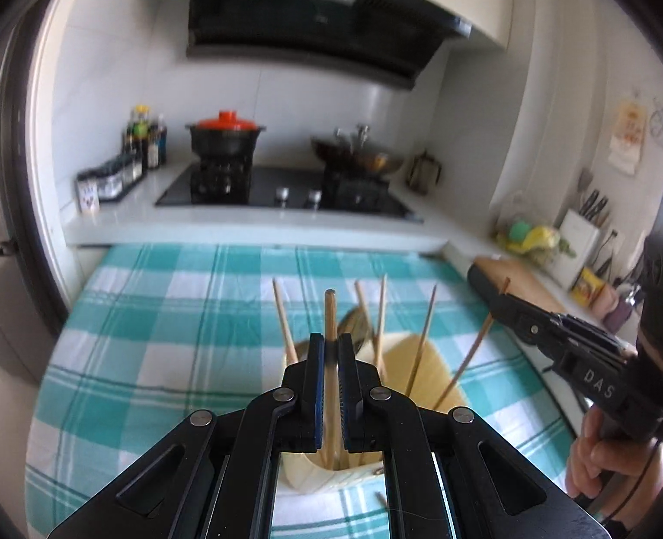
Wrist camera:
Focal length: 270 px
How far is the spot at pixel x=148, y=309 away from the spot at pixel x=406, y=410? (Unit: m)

0.434 m

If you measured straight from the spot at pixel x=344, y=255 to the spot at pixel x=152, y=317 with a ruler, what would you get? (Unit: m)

0.426 m

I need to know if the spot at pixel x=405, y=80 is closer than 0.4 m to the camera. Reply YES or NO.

NO

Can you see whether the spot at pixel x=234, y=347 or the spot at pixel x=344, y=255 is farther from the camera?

the spot at pixel x=344, y=255

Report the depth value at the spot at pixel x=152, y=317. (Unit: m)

0.350 m

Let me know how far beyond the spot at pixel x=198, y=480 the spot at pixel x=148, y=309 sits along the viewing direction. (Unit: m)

0.314 m

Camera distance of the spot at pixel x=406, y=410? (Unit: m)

0.070 m

